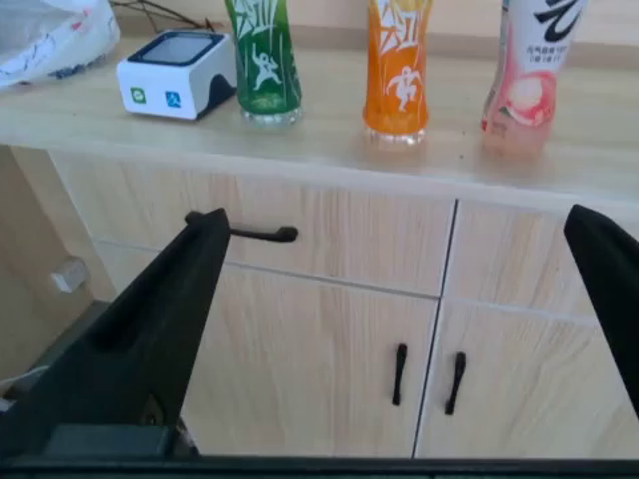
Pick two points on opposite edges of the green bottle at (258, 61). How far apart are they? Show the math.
True size ~ 5.7 cm
Edges: (238, 64), (293, 58)
Apparent size = sqrt((293 - 238)**2 + (64 - 58)**2) = 55 px
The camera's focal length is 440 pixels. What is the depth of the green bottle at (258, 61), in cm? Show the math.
Distance = focal length * true size / apparent size = 440 * 5.7 / 55 = 45.6 cm
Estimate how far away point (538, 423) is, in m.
0.635
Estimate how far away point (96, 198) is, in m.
0.506
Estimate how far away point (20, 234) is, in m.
1.262
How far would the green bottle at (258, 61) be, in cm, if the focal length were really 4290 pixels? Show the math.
Distance = focal length * true size / apparent size = 4290 * 5.7 / 55 = 444.6 cm
